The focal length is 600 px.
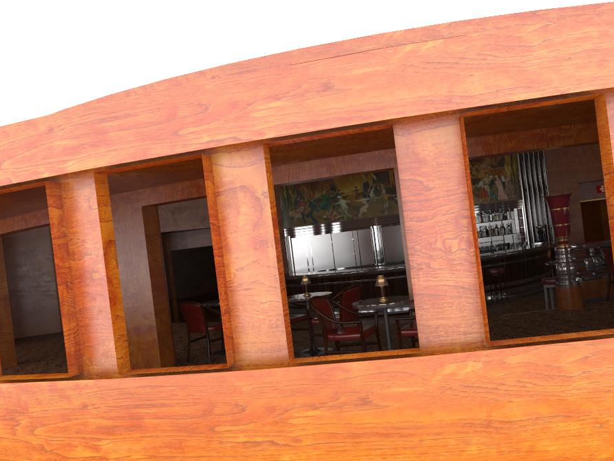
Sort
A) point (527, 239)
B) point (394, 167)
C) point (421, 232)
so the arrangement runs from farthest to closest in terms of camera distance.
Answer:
point (527, 239), point (394, 167), point (421, 232)

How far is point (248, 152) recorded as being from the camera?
4.11 m

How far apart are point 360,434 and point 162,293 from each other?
4.23 m

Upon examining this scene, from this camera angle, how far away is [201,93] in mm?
3956

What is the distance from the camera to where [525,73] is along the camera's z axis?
3.64m

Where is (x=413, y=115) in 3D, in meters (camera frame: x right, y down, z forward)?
(0.65, -0.70, 3.71)

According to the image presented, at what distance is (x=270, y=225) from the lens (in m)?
4.09

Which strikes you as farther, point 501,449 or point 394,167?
point 394,167

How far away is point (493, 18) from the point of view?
6396 mm

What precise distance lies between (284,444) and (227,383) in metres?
0.54

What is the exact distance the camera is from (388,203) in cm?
1586

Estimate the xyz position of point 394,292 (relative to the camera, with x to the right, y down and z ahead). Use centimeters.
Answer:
(189, 133, 1300)

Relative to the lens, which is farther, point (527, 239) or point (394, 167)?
point (527, 239)

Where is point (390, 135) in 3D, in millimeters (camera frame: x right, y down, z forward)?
(757, -859, 5499)

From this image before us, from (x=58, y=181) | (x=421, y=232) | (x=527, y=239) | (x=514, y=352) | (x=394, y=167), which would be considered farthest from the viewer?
(x=527, y=239)

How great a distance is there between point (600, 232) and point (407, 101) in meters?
16.8

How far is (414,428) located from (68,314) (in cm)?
260

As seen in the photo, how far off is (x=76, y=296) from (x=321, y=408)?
205cm

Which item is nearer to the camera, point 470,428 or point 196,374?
point 470,428

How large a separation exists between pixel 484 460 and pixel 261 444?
4.57 feet

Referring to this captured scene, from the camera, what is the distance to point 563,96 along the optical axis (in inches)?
151

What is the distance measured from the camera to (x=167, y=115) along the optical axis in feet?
13.2

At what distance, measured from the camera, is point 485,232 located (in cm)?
1583
